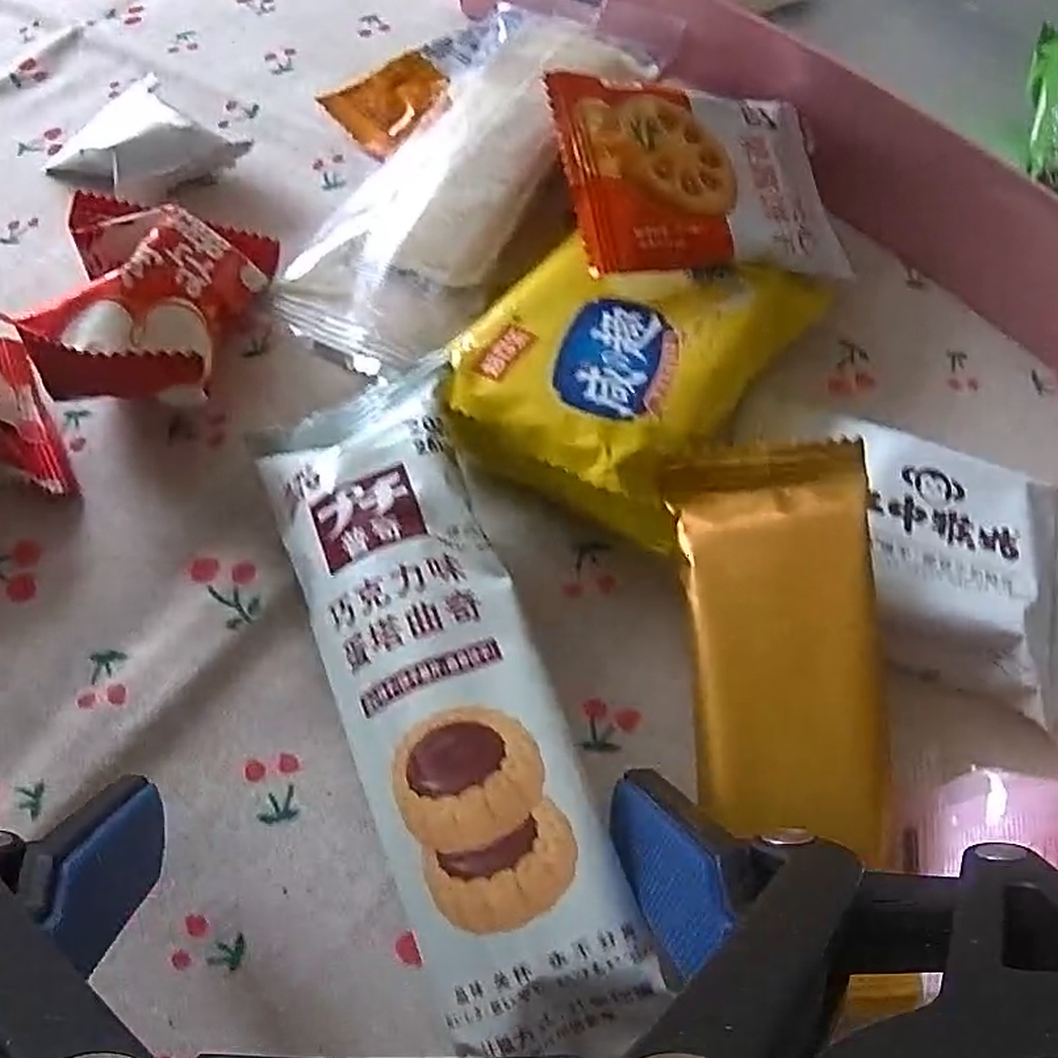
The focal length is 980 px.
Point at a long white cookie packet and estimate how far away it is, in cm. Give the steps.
Location: (443, 688)
Opposite edges: (352, 761), (553, 691)
Size in pixels = sqrt((553 - 352)**2 + (761 - 691)**2) = 213 px
Physical size ~ 3.4 cm
Distance = focal length * physical size / size in pixels = 980 * 3.4 / 213 = 15.6 cm
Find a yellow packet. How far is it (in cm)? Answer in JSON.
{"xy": [634, 398], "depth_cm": 18.4}
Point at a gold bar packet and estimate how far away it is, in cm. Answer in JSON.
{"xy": [778, 635], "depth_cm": 16.3}
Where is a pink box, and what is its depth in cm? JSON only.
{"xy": [851, 83], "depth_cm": 20.5}
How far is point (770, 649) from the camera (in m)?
0.163
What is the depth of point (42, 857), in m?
0.096
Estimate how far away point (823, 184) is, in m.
0.235
